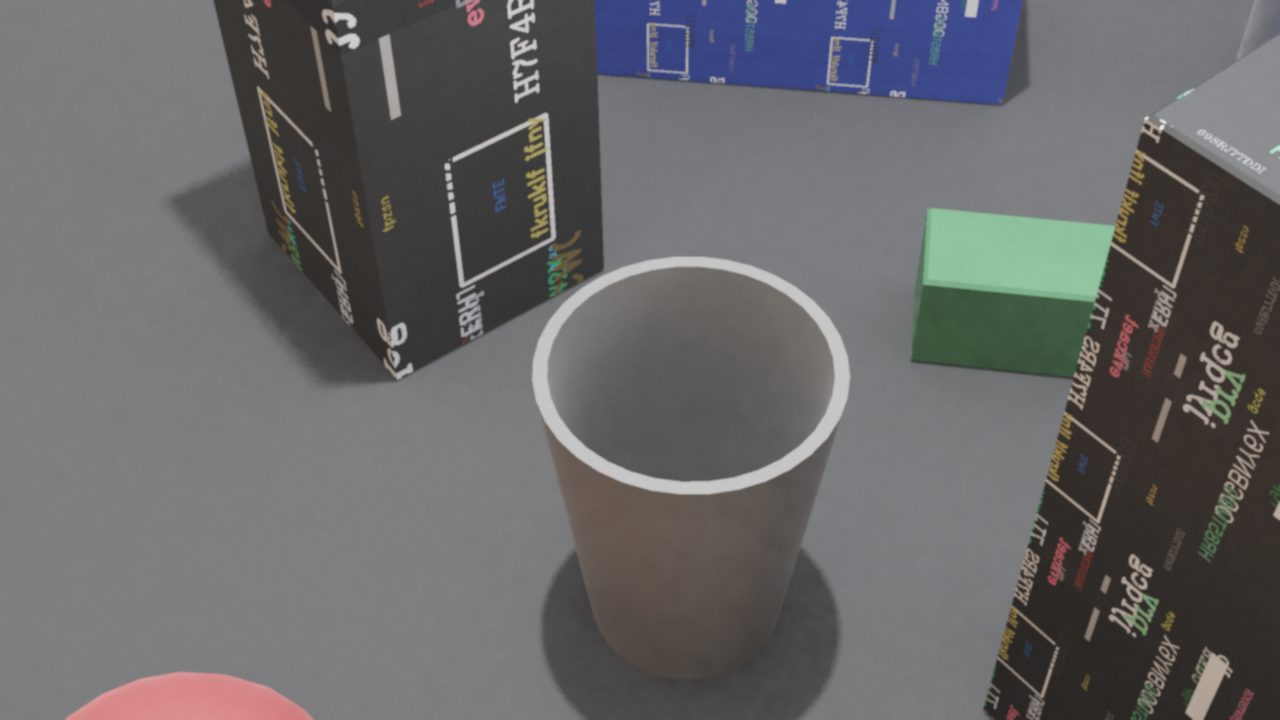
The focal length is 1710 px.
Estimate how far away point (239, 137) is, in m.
0.531
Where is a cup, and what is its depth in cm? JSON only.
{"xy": [689, 413], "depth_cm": 40.2}
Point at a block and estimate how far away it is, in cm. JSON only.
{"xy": [1006, 290], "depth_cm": 44.1}
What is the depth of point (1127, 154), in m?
0.522
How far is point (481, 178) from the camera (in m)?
0.434
